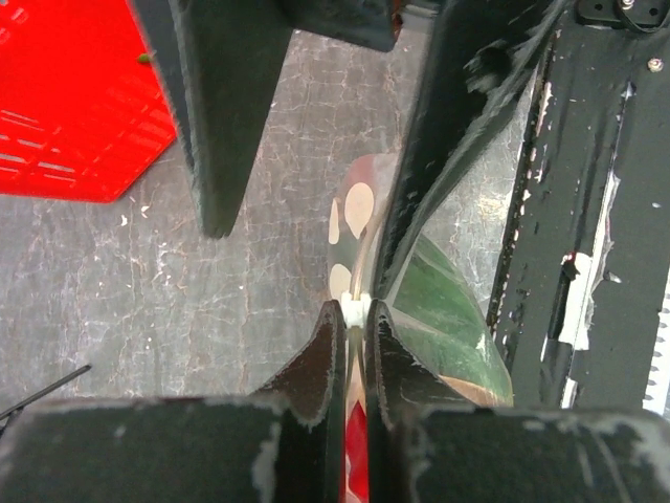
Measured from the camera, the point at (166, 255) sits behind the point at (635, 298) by 11.4 centimetres.
